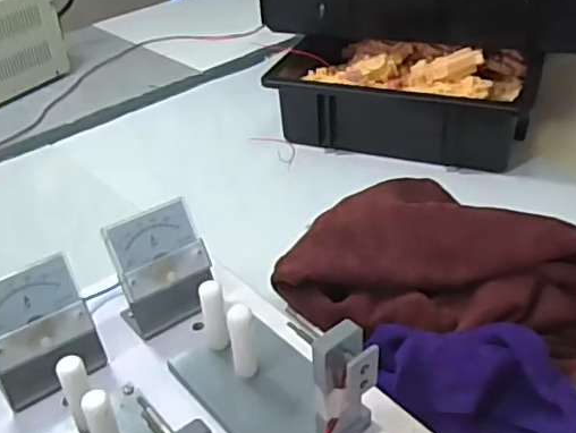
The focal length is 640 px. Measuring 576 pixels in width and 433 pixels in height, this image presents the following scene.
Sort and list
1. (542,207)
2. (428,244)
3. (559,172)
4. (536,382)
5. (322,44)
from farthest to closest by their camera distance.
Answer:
(322,44) > (559,172) > (542,207) > (428,244) > (536,382)

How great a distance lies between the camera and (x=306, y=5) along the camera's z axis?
0.816m

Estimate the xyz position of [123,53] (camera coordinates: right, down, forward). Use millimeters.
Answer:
(-279, -275, 1067)

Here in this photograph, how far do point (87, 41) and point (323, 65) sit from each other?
1.530ft

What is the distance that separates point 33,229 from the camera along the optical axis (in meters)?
0.692

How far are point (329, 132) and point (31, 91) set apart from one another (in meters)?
0.495

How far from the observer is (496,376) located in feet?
1.441

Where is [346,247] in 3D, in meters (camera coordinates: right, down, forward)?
(0.048, 0.026, 0.530)

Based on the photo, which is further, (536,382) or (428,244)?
(428,244)

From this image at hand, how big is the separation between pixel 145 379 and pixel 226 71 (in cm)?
67.5

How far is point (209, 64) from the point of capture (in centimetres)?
102.7

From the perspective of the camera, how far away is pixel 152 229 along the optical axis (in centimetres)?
44.1

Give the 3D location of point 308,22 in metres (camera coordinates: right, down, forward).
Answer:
(0.027, -0.254, 0.829)

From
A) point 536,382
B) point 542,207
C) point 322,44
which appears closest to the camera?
point 536,382

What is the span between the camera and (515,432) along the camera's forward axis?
1.404 feet

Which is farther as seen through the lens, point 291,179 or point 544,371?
point 291,179

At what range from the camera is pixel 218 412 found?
15.01 inches

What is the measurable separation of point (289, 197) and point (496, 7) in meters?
0.318

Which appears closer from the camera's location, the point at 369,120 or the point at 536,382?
the point at 536,382

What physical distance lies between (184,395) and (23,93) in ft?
2.369

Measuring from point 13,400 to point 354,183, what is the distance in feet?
1.452

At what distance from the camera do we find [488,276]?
524 millimetres

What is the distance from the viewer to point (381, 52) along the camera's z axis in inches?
33.16
